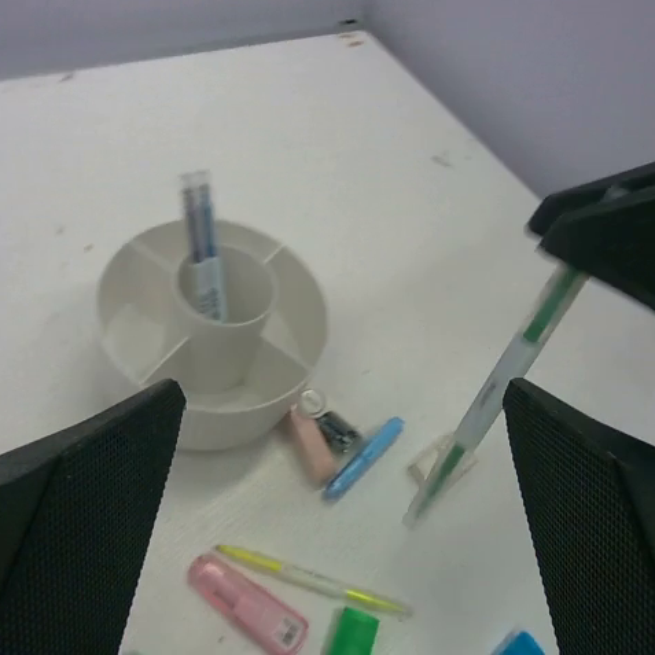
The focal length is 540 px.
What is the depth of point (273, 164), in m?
0.574
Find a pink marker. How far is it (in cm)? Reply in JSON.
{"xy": [278, 628], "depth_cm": 33.1}
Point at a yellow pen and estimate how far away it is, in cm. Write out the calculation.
Location: (258, 562)
Endpoints: (215, 548), (410, 614)
Size in pixels = √((410 - 215)² + (614 - 548)²) = 206 px
Real size ≈ 14.4 cm
Depth = focal length × real size / size in pixels = 540 × 14.4 / 206 = 37.7 cm
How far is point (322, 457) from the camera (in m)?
0.392
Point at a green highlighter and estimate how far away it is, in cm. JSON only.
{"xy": [356, 626], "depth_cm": 34.7}
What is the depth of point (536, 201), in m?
0.719
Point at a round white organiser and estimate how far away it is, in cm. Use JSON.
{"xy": [148, 339], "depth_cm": 32.6}
